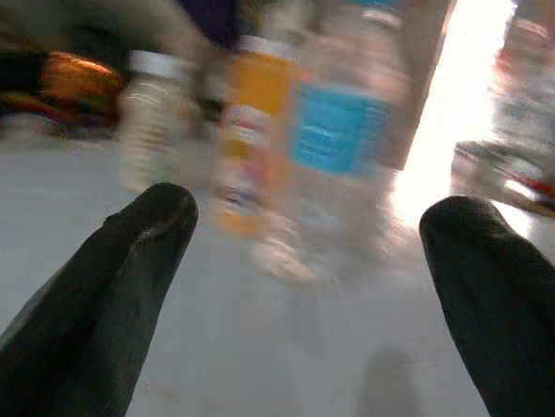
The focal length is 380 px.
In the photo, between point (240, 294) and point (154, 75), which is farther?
point (154, 75)

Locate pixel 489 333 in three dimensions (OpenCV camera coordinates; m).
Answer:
(0.041, 0.024, 0.075)

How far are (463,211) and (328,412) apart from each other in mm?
151

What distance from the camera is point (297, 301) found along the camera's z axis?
0.28 metres

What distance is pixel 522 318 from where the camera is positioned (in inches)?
2.61

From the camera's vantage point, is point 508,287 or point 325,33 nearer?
point 508,287

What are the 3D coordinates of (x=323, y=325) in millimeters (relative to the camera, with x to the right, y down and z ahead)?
(31, 79, 262)

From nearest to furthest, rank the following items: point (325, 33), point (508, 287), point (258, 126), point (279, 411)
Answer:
point (508, 287), point (279, 411), point (325, 33), point (258, 126)

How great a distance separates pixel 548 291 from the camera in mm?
65

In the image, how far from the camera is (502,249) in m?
0.07

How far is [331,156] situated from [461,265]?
0.543ft

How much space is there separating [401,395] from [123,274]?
0.20 meters

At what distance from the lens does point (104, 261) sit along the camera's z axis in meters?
0.07

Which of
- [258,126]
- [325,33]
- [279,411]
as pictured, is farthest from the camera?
[258,126]

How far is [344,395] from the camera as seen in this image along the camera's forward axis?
210mm

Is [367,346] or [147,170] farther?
[147,170]

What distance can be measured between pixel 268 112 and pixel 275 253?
10.9 cm

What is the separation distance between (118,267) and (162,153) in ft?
1.02

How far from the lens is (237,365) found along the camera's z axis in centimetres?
21.4

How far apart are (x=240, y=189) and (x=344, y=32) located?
0.486 feet

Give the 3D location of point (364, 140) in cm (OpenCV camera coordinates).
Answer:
(5.2, -4.1, 23.0)

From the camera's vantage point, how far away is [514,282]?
2.70 inches

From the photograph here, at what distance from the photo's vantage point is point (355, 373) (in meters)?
0.23
